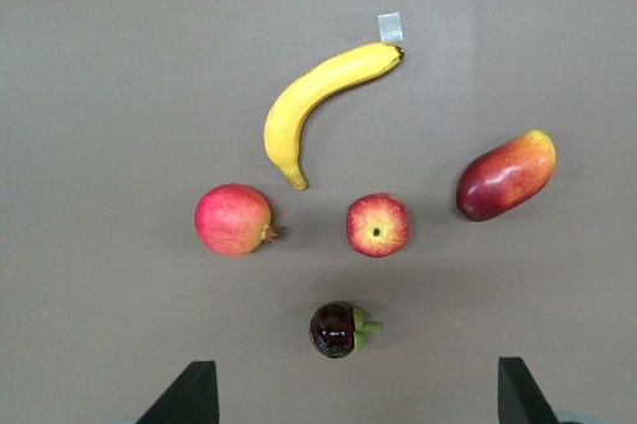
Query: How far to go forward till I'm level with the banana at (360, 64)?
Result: Moving straight along its axis, the tool tip reaches the level of the banana at (360, 64) after 13.3 in.
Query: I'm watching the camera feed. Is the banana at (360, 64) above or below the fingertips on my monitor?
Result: In the image, the banana at (360, 64) is above the fingertips.
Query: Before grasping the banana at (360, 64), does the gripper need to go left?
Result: Yes
